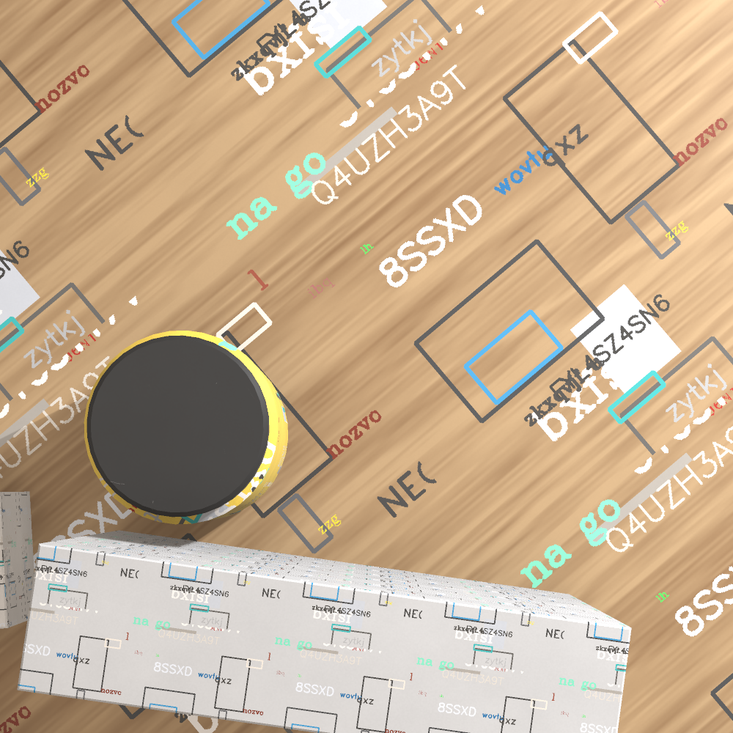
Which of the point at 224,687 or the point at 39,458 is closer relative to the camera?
the point at 224,687

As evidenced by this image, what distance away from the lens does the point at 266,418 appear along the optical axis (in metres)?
0.99

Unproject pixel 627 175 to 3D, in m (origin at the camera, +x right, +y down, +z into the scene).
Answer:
(0.131, -0.096, 1.147)

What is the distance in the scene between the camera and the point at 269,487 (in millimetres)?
1133

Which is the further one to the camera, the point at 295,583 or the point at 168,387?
the point at 168,387

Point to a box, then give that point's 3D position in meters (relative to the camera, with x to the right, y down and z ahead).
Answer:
[314, 641], at (-0.020, 0.103, 0.861)

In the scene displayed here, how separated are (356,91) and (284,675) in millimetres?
386

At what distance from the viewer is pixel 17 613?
1.07 meters

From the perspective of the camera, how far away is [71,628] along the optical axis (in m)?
0.86

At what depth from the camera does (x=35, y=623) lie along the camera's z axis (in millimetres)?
861

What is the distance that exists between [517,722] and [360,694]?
0.196 ft

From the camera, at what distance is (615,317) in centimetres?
114.4

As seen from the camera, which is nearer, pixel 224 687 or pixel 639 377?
pixel 224 687

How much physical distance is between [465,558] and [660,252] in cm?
18.1

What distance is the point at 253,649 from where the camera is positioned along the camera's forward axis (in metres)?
0.86

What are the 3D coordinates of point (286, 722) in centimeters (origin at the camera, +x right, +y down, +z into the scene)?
(-3.0, 13.3, 85.9)

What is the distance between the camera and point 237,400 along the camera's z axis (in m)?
0.99

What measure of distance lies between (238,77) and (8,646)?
0.31m
